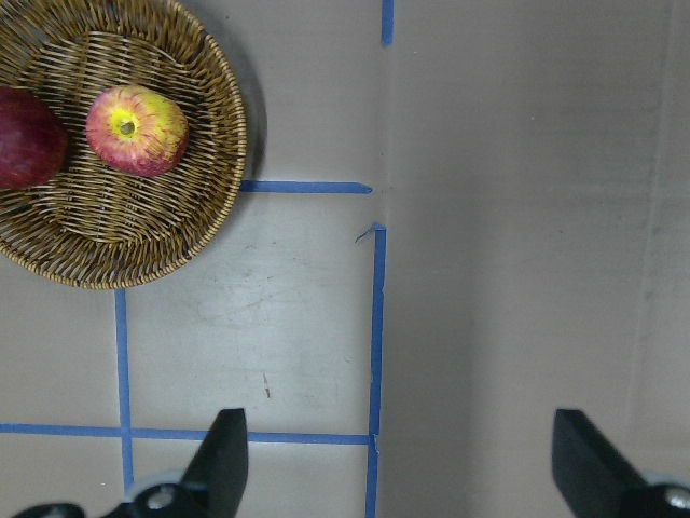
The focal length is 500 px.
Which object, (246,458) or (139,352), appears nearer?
(246,458)

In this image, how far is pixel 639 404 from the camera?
1.527 ft

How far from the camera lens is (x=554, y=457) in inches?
5.69

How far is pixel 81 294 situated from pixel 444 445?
1.203 feet

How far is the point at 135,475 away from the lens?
0.481m

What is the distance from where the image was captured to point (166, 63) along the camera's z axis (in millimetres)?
424

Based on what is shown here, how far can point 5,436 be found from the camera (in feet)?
1.570

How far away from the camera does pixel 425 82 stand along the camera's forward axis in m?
0.430

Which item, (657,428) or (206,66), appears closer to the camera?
(206,66)

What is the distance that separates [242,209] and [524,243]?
10.03 inches

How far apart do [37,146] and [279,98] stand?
0.194 metres

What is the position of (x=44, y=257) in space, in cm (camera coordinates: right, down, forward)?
(-26.1, -0.1, 42.5)

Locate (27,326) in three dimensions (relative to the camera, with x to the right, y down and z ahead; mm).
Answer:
(-300, 64, 463)

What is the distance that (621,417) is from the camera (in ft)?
1.532

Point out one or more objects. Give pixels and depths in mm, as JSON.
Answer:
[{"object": "apple", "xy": [136, 130], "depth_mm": 369}]

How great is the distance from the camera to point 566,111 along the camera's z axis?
0.432 meters

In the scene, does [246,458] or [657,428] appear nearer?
[246,458]

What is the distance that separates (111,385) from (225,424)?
392 millimetres
